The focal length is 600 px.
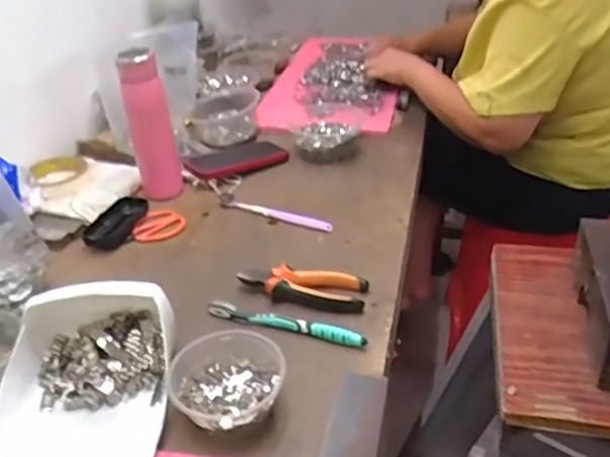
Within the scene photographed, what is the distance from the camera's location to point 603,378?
1.984ft

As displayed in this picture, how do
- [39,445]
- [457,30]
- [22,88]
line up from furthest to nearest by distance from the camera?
[457,30]
[22,88]
[39,445]

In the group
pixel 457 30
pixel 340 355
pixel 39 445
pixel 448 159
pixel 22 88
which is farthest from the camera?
pixel 457 30

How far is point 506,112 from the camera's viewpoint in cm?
103.1

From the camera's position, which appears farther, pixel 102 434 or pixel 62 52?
pixel 62 52

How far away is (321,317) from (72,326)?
0.881 feet

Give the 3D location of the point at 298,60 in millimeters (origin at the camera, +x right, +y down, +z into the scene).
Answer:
(-15, -417, 1494)

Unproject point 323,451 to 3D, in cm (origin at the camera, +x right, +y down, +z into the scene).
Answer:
(1.6, 19.5, 52.7)

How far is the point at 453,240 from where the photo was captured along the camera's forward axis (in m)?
1.84

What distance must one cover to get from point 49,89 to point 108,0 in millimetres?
265

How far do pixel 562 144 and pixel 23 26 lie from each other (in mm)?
964

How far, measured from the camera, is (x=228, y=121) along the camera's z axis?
3.489 ft

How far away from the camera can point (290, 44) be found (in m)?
1.48

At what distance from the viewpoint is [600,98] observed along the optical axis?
1.09 m

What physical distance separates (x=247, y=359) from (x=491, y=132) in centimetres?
67.5

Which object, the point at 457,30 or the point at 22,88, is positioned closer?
the point at 22,88

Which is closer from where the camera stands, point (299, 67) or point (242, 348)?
point (242, 348)

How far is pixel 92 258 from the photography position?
0.79 metres

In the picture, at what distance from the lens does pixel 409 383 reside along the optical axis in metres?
1.54

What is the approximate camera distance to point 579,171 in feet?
3.75

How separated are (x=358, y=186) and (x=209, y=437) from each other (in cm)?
49.1

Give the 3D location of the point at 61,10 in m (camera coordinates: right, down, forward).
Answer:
(-0.430, -0.385, 1.065)

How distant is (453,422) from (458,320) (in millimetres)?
489
